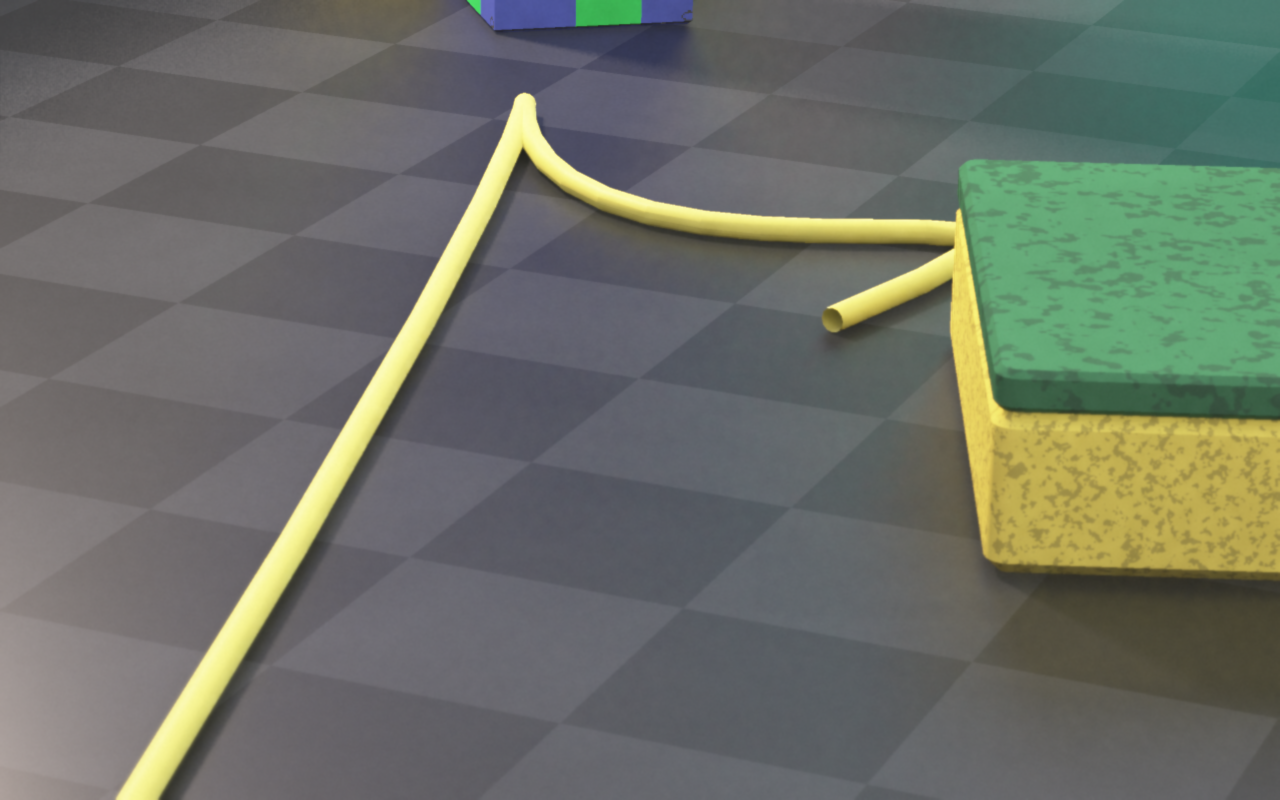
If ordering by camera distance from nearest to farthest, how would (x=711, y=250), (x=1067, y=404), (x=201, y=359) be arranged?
(x=1067, y=404) → (x=201, y=359) → (x=711, y=250)

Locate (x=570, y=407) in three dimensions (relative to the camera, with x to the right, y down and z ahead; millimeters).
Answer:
(-10, 1, 586)

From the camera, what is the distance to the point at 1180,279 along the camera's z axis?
21.90 inches

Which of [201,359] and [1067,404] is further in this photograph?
[201,359]

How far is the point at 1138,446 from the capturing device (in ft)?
1.710

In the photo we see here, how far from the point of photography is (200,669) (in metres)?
0.484

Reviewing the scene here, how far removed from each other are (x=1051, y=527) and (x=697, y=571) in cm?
4.7

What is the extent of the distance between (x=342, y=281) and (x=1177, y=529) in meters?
0.169

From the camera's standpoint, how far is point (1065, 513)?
525 millimetres

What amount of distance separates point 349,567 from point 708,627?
51mm

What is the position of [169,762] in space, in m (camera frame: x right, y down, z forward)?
(-0.055, 0.042, 0.461)

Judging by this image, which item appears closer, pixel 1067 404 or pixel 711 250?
pixel 1067 404

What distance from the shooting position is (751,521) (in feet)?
1.788

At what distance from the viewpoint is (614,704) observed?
487mm

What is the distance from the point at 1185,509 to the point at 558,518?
86 millimetres

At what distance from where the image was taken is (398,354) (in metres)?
0.595

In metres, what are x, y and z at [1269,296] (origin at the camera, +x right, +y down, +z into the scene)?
(0.088, -0.014, 0.550)

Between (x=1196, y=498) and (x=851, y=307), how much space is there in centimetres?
11.0

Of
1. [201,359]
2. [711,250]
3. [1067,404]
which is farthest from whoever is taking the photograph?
[711,250]

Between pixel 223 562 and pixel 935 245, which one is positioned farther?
pixel 935 245

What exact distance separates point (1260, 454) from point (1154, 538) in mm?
18

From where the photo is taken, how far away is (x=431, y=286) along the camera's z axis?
625 mm

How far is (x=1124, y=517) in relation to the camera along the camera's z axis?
20.65 inches
